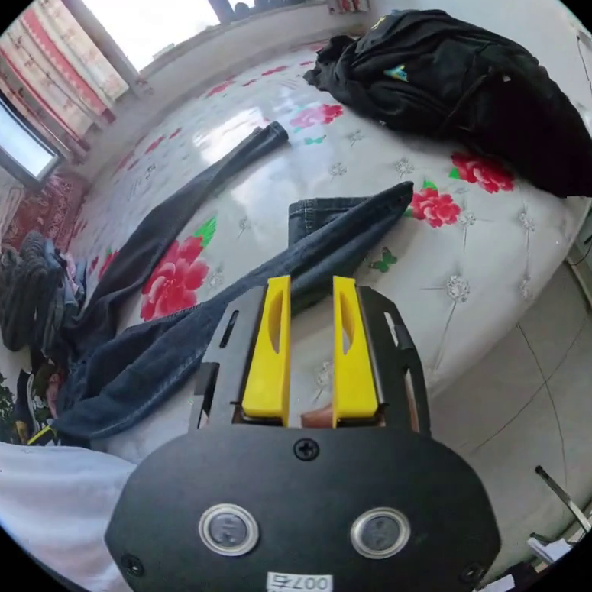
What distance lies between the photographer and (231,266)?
342mm

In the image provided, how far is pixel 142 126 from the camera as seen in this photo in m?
0.96

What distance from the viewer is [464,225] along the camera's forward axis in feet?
0.80

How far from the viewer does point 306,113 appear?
1.483 ft

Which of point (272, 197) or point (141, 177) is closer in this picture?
point (272, 197)

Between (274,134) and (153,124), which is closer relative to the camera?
(274,134)

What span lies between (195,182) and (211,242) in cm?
23.0

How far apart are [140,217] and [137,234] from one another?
0.461 feet

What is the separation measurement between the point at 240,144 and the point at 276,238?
1.163ft

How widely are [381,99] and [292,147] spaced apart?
0.22 metres

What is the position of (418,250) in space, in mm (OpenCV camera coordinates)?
(165, -59, 255)

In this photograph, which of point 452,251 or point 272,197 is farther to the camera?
point 272,197

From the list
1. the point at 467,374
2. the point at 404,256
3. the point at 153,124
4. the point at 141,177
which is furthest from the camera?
the point at 153,124

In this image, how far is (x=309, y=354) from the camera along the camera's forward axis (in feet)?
0.84

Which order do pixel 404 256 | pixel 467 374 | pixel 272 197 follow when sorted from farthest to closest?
1. pixel 272 197
2. pixel 404 256
3. pixel 467 374

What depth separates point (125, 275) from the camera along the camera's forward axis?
43.3 cm

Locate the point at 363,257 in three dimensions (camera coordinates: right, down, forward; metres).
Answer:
(0.088, -0.050, 0.266)

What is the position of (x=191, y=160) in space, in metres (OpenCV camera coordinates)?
(-0.333, -0.419, 0.543)

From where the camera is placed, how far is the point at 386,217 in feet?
0.84

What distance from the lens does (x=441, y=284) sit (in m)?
0.23

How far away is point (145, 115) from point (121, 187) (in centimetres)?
74.7

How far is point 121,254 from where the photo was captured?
0.44m

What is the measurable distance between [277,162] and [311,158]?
0.250 feet
